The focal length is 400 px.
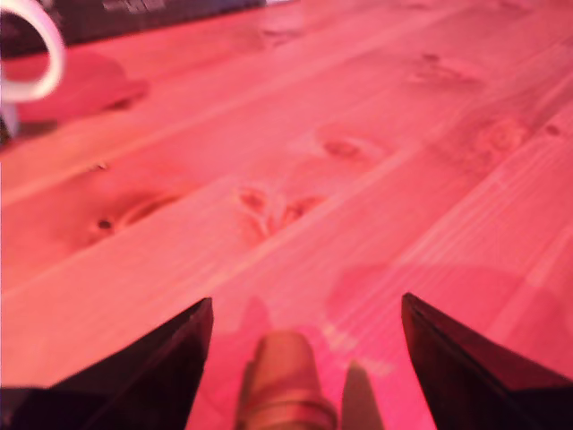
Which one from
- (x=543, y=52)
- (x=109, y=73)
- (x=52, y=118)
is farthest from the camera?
(x=543, y=52)

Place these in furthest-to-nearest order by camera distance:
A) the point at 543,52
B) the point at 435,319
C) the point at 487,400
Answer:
the point at 543,52
the point at 435,319
the point at 487,400

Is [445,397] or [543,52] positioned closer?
[445,397]

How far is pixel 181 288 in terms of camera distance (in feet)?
0.540

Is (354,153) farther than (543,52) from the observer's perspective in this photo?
No

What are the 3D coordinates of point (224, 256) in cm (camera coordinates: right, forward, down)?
(-2.8, 17.7, 1.7)

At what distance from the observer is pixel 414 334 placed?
0.372ft

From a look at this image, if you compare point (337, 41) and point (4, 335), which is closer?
point (4, 335)

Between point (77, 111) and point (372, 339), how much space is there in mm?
206

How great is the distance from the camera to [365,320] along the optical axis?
0.163 meters

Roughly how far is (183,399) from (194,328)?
1.8 centimetres

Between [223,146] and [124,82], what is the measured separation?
0.293 feet

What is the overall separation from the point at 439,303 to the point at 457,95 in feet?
0.591

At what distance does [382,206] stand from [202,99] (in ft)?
0.438

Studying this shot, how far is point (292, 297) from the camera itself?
0.547 ft

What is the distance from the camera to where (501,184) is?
8.98 inches

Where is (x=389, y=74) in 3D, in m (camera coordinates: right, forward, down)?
(0.074, 0.300, -0.107)

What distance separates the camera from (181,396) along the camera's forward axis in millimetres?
103

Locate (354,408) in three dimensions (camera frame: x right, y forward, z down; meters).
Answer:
(0.023, 0.140, 0.066)

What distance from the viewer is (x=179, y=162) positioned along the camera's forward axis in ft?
0.707

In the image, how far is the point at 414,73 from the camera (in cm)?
30.5

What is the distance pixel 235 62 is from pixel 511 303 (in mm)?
232

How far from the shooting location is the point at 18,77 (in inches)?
10.04
